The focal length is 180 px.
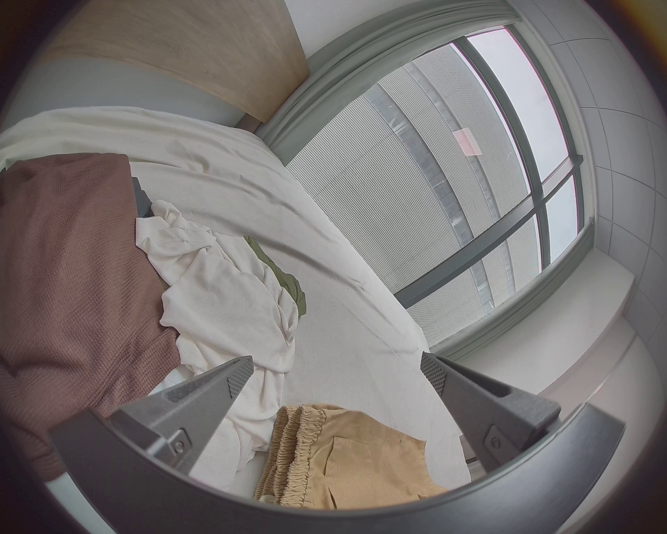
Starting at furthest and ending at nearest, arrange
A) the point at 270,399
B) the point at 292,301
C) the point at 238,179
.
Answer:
the point at 238,179 > the point at 292,301 > the point at 270,399

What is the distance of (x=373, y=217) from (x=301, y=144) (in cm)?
65.0

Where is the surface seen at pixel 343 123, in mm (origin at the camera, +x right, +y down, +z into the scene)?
(64, -879, 923)

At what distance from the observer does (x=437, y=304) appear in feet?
4.569

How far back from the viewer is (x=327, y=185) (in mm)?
1093

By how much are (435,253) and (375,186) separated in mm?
711

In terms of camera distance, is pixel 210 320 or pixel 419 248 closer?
pixel 210 320

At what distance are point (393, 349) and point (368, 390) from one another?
30.2cm

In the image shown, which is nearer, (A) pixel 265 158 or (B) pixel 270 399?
(B) pixel 270 399

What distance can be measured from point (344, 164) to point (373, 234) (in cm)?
50.8

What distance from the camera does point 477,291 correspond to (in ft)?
4.331

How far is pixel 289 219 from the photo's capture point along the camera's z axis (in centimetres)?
54.2

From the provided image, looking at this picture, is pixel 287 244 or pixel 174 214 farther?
pixel 287 244

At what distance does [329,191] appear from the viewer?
110.9 cm

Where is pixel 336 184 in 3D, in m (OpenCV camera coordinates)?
(0.021, -0.529, 1.092)

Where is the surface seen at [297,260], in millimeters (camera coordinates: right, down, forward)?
(-88, -17, 443)

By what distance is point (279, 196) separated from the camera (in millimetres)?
578

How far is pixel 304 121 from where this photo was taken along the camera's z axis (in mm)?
805

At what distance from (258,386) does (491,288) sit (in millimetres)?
1897

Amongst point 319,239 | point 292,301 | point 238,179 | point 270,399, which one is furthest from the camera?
point 319,239

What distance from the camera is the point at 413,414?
42.7cm

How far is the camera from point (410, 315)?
1459mm

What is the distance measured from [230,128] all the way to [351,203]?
2.649ft
